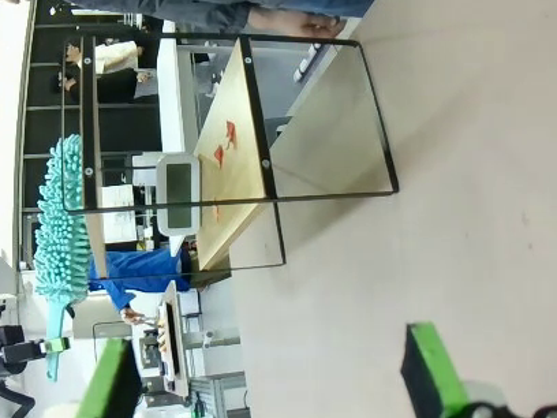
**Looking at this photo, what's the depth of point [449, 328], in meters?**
0.468 m

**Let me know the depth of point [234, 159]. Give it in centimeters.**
59.5 cm

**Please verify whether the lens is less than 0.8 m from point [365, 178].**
yes

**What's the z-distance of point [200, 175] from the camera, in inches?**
30.4 in

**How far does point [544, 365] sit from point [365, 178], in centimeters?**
33.6 cm

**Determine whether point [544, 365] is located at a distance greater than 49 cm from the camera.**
no

